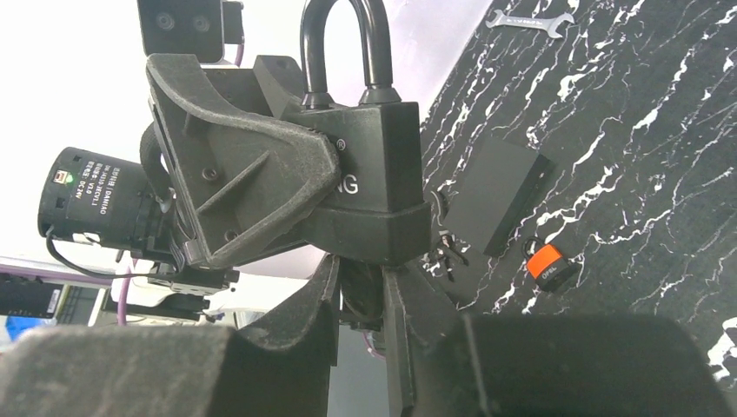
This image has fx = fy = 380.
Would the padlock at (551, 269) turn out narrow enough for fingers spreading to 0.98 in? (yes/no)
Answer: no
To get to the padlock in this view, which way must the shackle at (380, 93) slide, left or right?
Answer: right
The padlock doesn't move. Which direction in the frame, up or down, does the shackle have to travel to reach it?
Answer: down
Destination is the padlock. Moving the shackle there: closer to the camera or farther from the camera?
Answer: farther
